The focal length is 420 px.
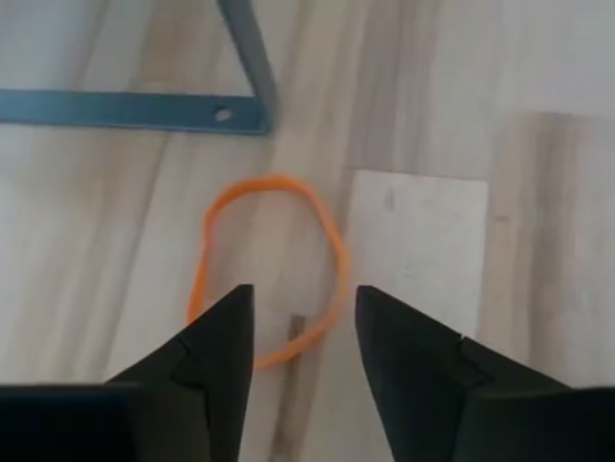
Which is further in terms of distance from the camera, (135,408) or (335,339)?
(335,339)

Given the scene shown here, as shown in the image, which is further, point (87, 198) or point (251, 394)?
point (87, 198)

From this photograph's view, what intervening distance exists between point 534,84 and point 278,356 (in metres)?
0.121

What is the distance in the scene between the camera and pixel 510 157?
5.37 inches

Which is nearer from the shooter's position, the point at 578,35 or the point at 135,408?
the point at 135,408

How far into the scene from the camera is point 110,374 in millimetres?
133

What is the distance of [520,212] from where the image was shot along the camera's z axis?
131 mm

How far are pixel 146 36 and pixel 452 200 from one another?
5.48 inches

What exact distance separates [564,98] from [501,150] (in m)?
0.027

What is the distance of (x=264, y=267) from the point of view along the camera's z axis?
136mm

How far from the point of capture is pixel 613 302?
12.2 centimetres

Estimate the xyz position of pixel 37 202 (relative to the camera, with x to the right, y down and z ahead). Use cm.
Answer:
(-10.7, -1.1, 15.4)

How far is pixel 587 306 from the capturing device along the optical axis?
0.122 metres

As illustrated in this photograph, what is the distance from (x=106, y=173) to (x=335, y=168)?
0.286ft

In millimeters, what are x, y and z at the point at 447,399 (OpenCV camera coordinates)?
(21, 25, 63)

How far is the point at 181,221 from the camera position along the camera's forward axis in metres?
0.144

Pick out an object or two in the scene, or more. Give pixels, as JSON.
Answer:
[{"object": "orange band", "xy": [267, 268]}]

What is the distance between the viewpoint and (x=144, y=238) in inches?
5.69
